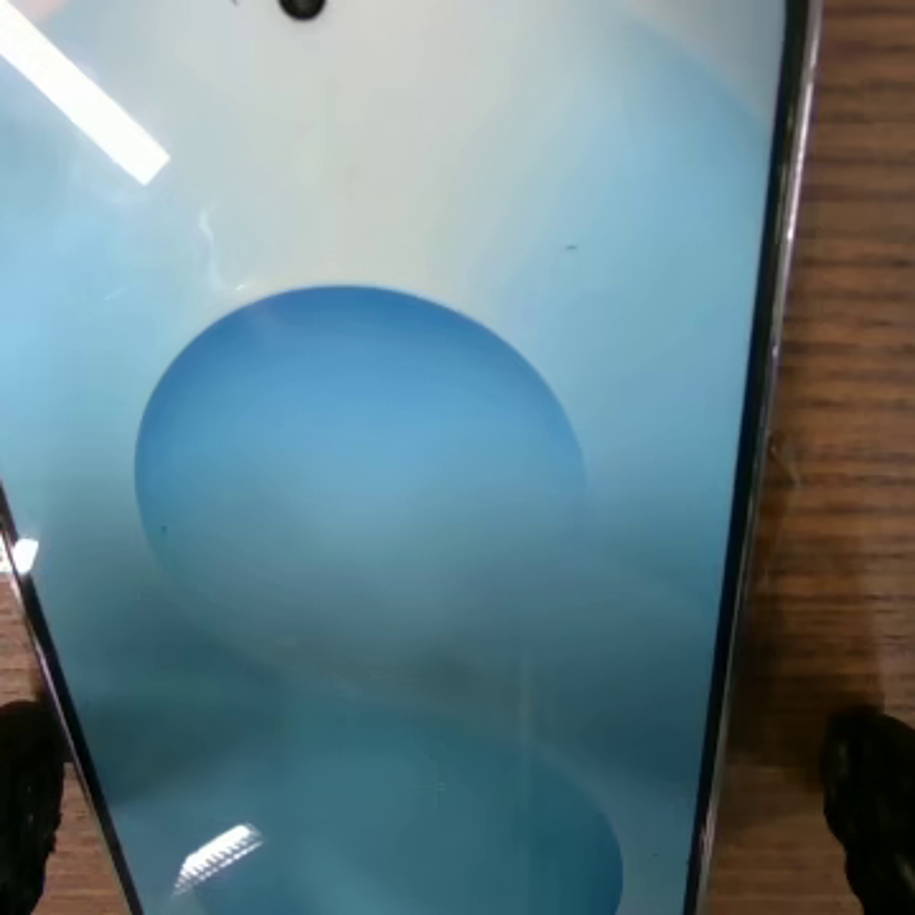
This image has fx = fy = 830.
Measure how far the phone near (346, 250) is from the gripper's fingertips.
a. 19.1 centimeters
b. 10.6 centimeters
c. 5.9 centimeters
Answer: c
